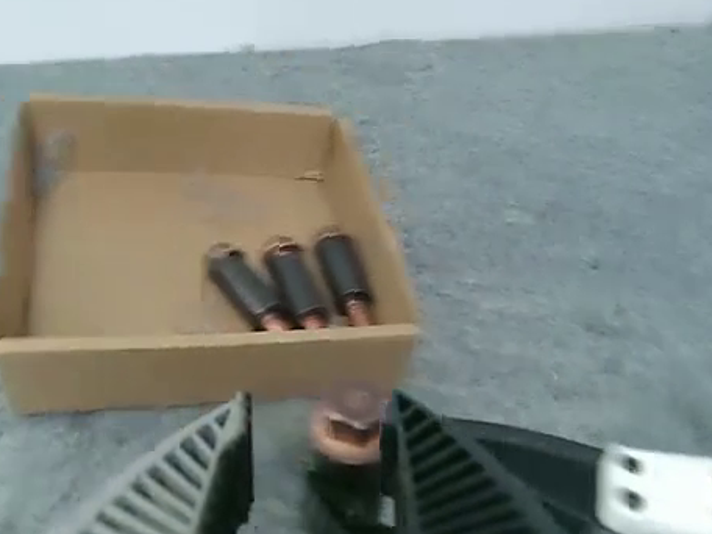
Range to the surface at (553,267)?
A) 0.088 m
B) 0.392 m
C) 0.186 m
B
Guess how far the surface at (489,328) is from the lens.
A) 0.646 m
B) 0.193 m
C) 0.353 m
C
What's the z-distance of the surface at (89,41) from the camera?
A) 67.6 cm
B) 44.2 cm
B
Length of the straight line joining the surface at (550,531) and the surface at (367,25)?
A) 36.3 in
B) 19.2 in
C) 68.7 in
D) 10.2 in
B
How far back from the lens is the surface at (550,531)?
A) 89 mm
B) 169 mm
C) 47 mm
A
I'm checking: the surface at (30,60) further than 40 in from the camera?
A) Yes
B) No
B
